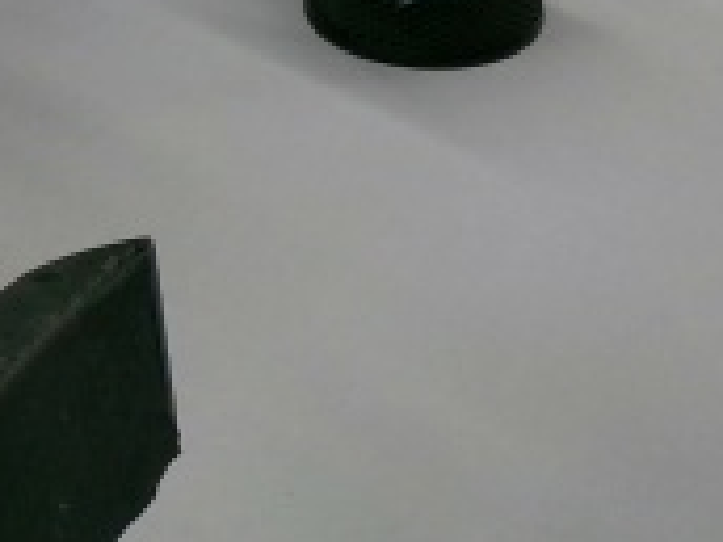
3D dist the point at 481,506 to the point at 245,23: 19cm.
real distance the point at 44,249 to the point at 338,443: 9cm.
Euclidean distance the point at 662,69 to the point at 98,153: 17cm.
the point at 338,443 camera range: 19cm.
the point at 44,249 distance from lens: 23cm.
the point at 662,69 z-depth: 29cm.
